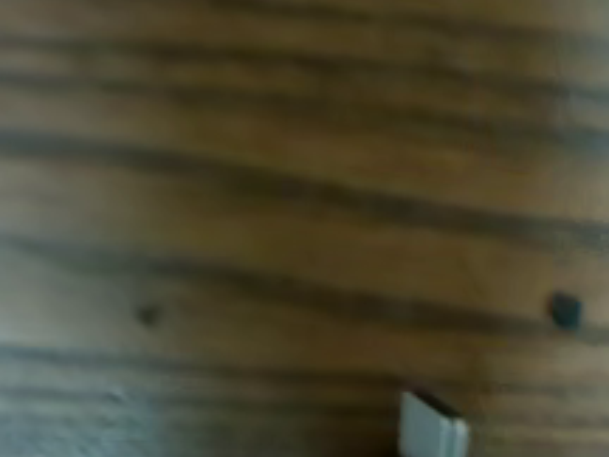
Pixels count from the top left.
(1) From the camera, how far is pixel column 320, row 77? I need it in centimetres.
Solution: Around 8.0 cm.
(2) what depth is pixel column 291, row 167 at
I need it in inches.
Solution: Around 3.2 in.
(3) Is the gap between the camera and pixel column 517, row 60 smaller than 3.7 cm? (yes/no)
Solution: No.
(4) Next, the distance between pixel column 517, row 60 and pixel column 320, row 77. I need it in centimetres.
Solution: Around 1.7 cm.
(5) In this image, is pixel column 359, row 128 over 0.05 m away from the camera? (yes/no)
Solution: Yes.
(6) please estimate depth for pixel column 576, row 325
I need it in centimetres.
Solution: Around 8.4 cm.
